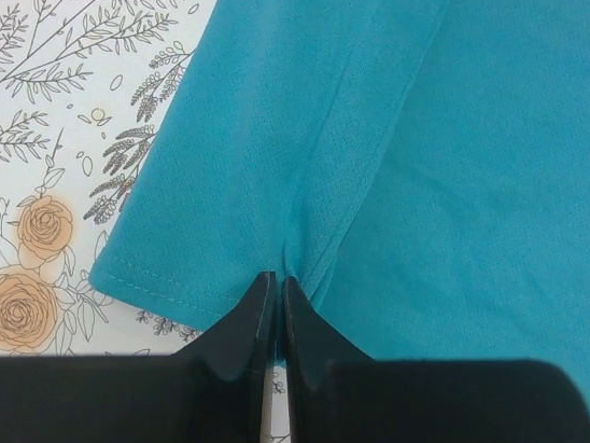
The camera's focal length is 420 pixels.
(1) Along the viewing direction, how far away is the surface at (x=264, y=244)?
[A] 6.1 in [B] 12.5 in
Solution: A
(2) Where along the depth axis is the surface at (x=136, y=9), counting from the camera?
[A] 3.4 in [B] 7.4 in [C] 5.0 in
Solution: B
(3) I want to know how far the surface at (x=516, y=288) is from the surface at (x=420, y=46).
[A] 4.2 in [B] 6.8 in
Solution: A
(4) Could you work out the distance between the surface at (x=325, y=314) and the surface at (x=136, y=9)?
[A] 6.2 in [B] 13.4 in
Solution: A
